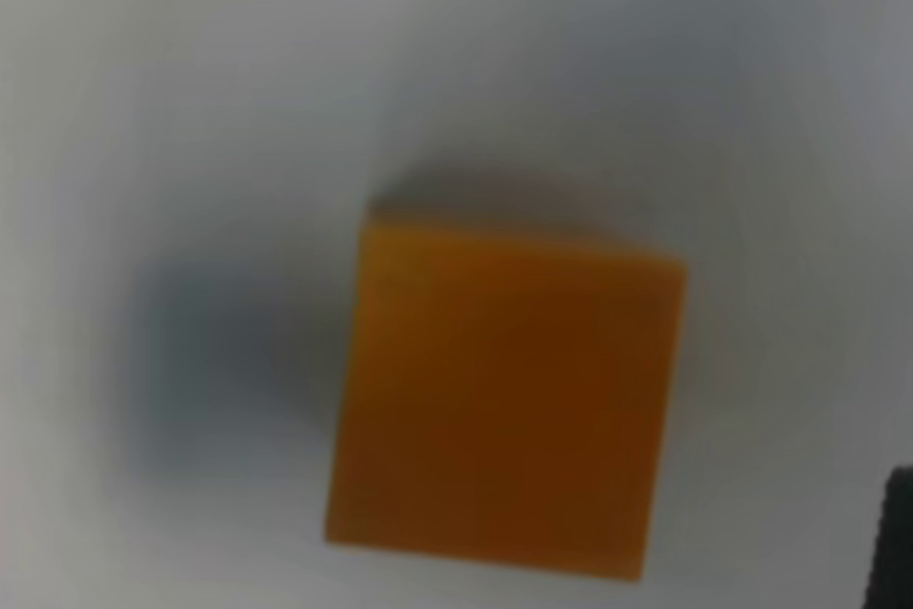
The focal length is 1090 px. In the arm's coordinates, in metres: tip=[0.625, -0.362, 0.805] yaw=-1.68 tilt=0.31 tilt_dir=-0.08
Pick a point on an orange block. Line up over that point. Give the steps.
Orange block: at (502, 391)
Going straight down, the gripper lands at: (401, 502)
Gap right in the picture ≈ 0.012 m
Gap up in the picture ≈ 0.014 m
Picture right, in the arm's axes = (cos(yaw), sin(yaw)) = (cos(-1.68), sin(-1.68)) = (-0.109, -0.994)
Picture up, in the arm's axes = (-sin(yaw), cos(yaw)) = (0.994, -0.109)
Move = gap right · picture right + gap up · picture up = 0.012 · (-0.109, -0.994) + 0.014 · (0.994, -0.109) = (0.013, -0.013) m
New position = tip + move = (0.625, -0.362) + (0.013, -0.013) = (0.638, -0.375) m
Length of the move = √(0.013² + (-0.013)²) = 0.018 m
Lined up before moving (within 0.02 m)? 0.018 < 0.02, so yes
